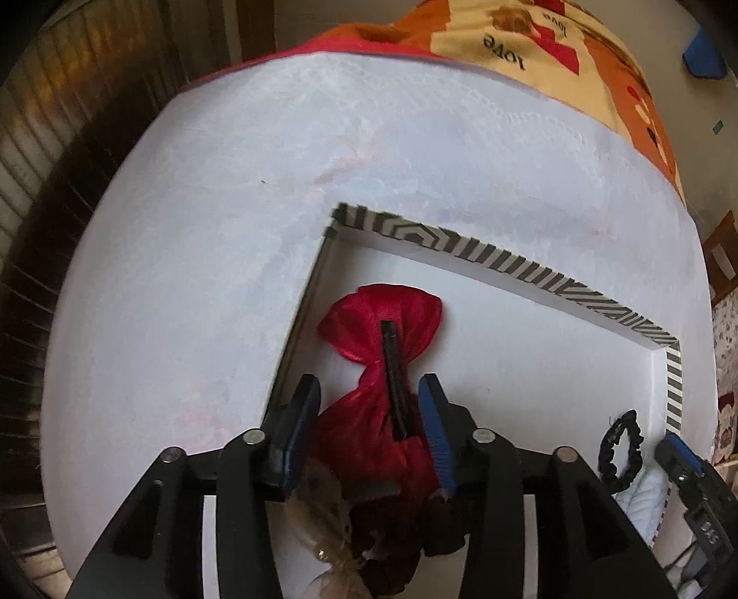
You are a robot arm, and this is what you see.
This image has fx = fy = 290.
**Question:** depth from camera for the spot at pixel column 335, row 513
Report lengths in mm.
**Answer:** 93 millimeters

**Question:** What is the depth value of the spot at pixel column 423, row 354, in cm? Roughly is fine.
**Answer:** 15 centimeters

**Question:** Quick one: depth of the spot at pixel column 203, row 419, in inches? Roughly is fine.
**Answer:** 5 inches

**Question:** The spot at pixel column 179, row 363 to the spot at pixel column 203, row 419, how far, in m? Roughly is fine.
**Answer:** 0.03 meters

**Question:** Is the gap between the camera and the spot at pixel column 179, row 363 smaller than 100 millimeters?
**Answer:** No

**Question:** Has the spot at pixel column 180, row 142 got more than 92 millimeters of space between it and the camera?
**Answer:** Yes

